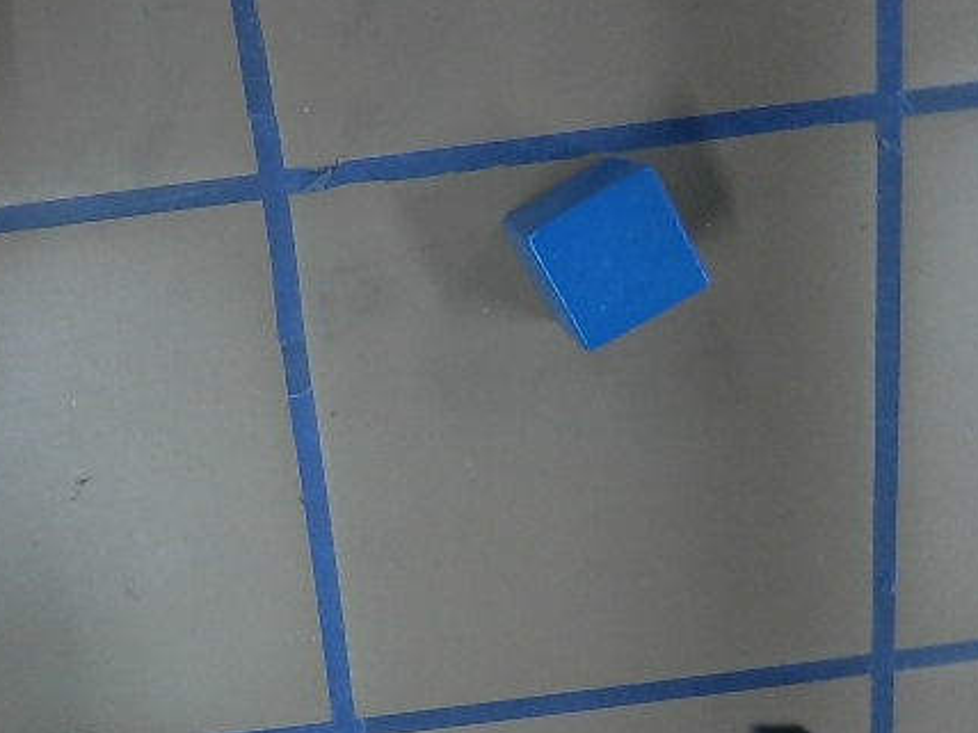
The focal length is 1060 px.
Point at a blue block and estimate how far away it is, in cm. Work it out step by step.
Position in the image: (604, 245)
Opposite edges: (542, 287), (675, 213)
Span in the image = √((675 - 542)² + (287 - 213)²) = 152 px
Actual span ≈ 5.1 cm
Depth = focal length × actual span / span in the image = 1060 × 5.1 / 152 = 35.6 cm
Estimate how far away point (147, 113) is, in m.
0.399
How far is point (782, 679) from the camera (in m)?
0.466
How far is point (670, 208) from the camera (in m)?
0.362
